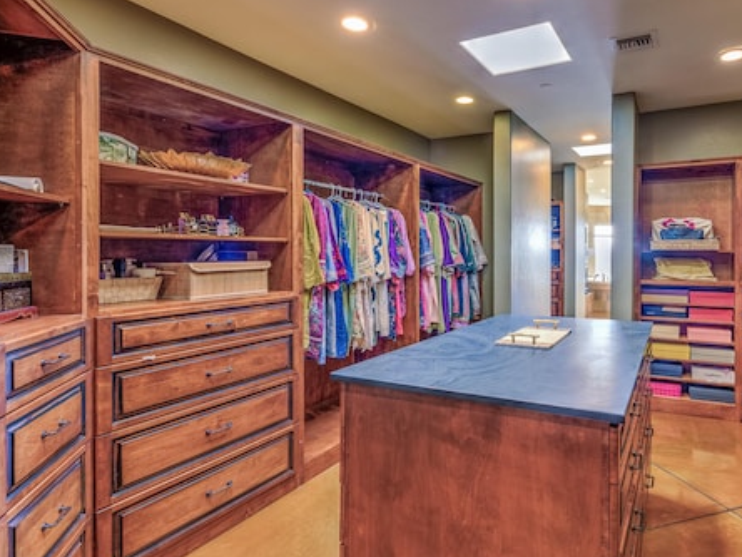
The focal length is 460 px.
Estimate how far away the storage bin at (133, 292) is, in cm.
205.5
